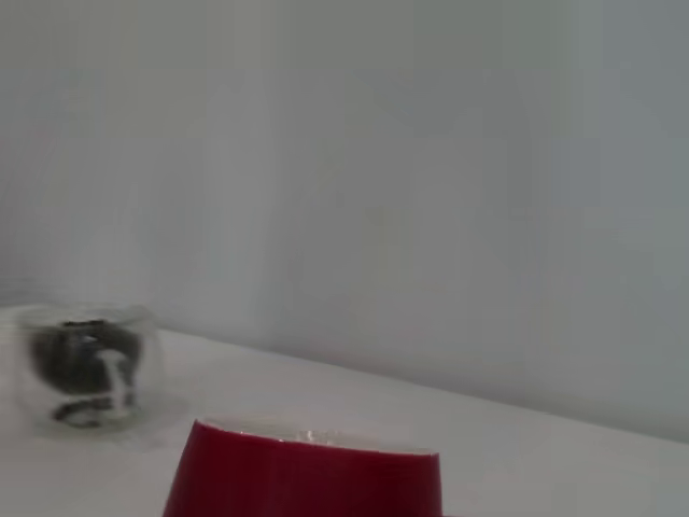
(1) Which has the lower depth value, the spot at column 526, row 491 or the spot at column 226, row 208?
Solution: The spot at column 526, row 491.
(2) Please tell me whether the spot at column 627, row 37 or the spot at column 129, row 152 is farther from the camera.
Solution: The spot at column 129, row 152.
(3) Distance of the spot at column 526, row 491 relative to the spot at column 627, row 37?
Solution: ~0.321 meters.
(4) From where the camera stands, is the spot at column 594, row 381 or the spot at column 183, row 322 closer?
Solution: The spot at column 594, row 381.
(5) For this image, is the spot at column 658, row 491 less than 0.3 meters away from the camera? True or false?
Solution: False.
